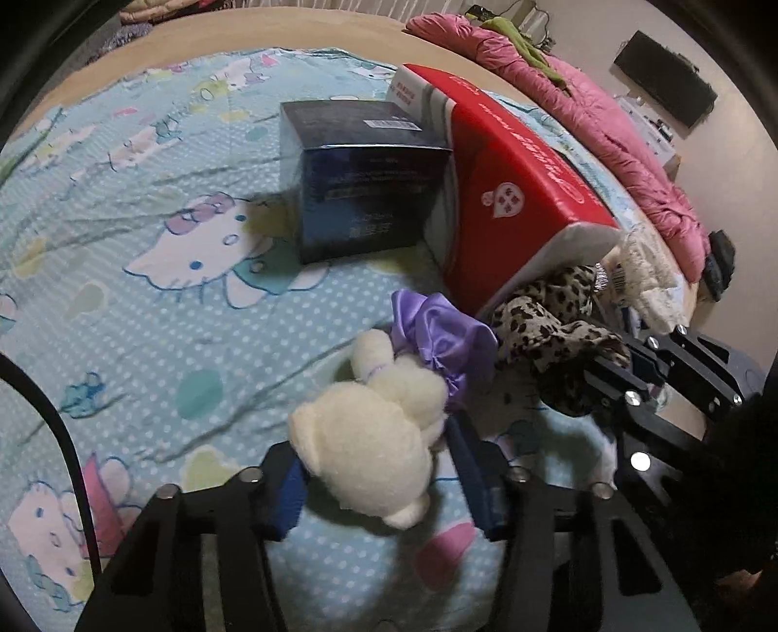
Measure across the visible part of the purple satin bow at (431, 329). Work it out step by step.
Actual size ≈ 5.3 cm
Endpoints: (393, 293), (484, 380)
Size in pixels = sqrt((484 - 393)^2 + (380 - 293)^2) = 126 px
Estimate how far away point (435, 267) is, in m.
0.175
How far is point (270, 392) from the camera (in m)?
0.118
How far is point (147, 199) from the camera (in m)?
0.131
